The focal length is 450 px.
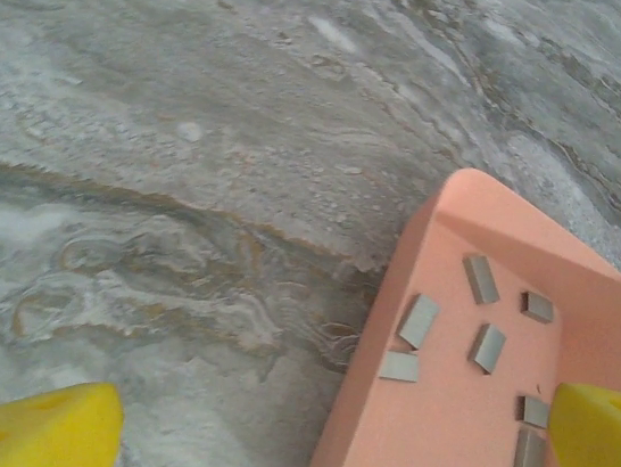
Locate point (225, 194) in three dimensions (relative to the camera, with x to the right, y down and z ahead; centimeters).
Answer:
(-3.9, -1.8, 20.6)

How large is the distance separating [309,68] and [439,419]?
0.641 feet

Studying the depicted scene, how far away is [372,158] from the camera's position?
9.69 inches

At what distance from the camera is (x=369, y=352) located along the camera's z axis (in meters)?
0.18

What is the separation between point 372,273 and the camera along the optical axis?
0.725 ft

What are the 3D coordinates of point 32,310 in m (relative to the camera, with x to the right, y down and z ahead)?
(-0.100, 0.028, 0.163)

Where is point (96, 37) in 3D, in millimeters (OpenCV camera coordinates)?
(-99, -90, 209)

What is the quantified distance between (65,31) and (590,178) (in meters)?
0.34

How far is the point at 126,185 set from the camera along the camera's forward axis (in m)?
0.19

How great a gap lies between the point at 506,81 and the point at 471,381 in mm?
219

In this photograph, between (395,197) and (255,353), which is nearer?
(255,353)

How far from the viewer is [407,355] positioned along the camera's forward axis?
20.4 centimetres

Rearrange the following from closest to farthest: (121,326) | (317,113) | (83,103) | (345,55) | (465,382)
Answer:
(121,326), (83,103), (465,382), (317,113), (345,55)

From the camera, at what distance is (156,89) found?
21.2 centimetres

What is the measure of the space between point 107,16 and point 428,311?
0.21 m

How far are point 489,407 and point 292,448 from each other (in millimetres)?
105

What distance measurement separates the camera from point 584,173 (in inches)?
12.50

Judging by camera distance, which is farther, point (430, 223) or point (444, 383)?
point (444, 383)

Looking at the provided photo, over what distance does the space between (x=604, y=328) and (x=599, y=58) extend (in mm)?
275

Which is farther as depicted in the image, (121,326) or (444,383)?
(444,383)

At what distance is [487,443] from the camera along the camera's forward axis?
21.1cm

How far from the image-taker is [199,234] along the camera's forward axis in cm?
19.6

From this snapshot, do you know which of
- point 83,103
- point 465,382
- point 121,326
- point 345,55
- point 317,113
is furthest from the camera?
point 345,55
